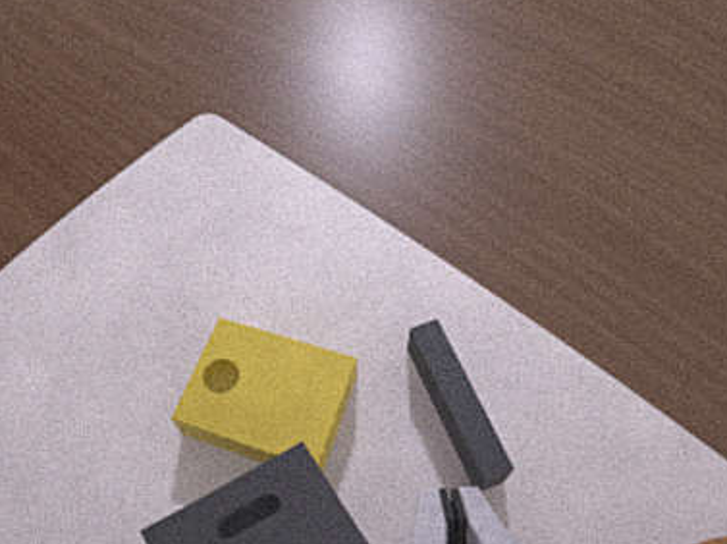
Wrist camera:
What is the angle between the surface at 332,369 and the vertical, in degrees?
90 deg

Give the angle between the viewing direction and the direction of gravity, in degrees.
35 deg

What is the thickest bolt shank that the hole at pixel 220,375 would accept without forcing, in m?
0.018 meters

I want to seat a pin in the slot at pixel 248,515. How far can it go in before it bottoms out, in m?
0.006 meters

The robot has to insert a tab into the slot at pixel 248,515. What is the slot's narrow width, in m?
0.008 meters

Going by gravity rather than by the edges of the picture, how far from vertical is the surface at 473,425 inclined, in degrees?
89 deg

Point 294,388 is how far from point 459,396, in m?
0.078 meters

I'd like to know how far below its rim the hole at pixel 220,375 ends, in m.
0.010 meters

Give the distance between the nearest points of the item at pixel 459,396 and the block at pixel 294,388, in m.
0.030 meters

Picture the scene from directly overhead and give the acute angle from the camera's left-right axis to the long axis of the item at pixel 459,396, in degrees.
68 deg

